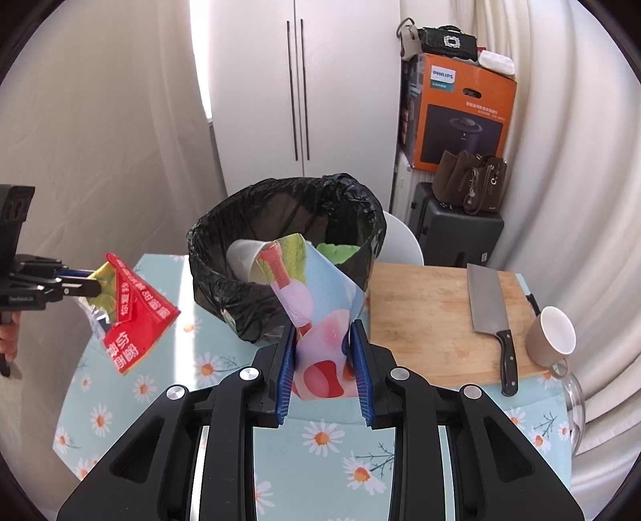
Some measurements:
the white chair at column 403, row 245 compared to the cleaver at column 491, row 313, nearer: the cleaver
the wooden cutting board at column 433, row 317 camera range: 38.2 centimeters
the cleaver at column 491, row 313–the wooden cutting board at column 433, row 317 distance: 12.2 centimeters
nearer to lens (the red wrapper at column 138, row 317 / the bin at column 294, row 207): the red wrapper
closest to lens, point column 345, row 190 or point column 358, row 446: point column 358, row 446
depth to point column 238, row 322: 26.1 centimeters
point column 511, row 377 z distance from camera: 26.2 centimeters
